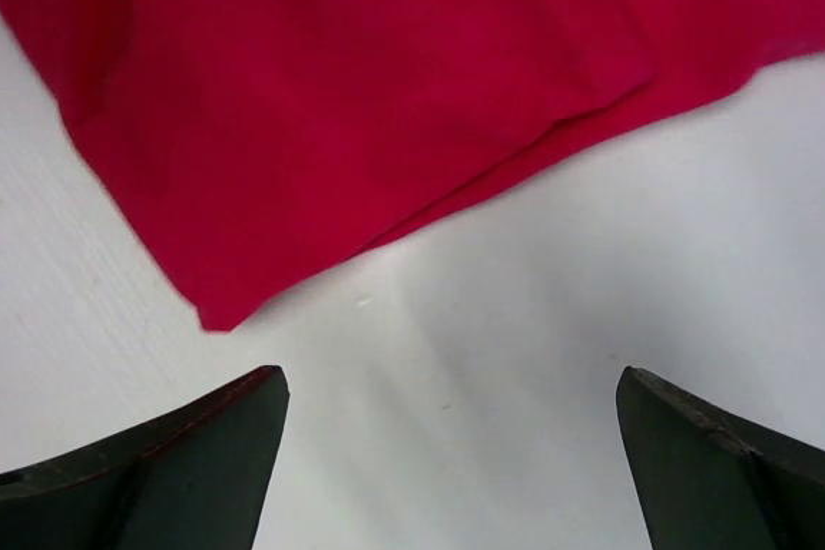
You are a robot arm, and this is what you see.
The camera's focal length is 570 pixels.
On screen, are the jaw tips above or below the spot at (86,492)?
Above
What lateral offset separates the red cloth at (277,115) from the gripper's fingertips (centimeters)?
Left: 6.0 cm
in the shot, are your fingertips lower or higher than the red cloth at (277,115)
Lower
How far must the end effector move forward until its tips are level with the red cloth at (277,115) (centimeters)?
9.4 cm
